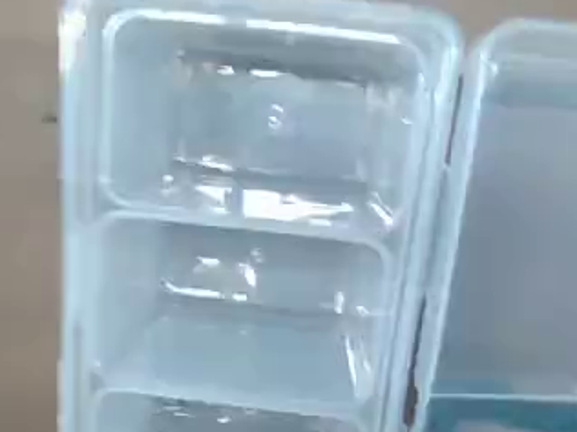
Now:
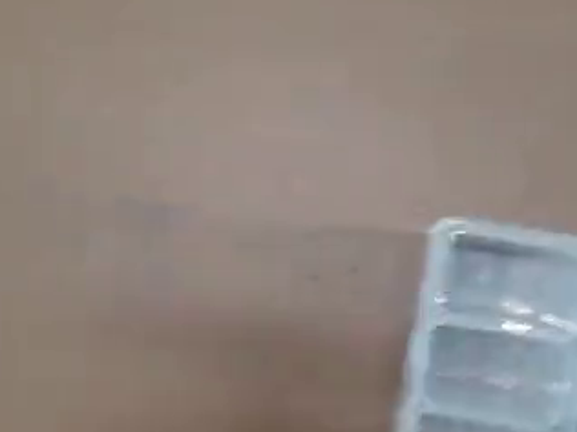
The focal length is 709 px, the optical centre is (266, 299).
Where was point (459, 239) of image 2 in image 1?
[138, 34]
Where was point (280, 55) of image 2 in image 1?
out of view
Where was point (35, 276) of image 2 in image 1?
out of view
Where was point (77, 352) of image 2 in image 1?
out of view
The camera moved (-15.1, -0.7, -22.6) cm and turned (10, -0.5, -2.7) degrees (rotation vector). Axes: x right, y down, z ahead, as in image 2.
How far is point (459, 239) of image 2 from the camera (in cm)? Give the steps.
Same point in image 1: (138, 34)
Lens distortion: small
Without the rotation = (138, 34) rotated by (-10, 0.5, 2.7) degrees = (160, 163)
Disparity in x = 160 - 459 = -299 px
Pixels from centre = 160 - 266 = -106 px
Depth = (focal length * move right - pixels from centre * move ahead) / disparity = (709 * (-15.1) - (-106) * (-22.6)) / (-299) = (-10705.9 - 2395.6) / (-299) = -13101.5 / (-299) = 43.8 cm
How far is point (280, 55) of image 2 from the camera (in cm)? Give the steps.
Same point in image 1: out of view, so can't triangulate
Depth: about 52.0 cm
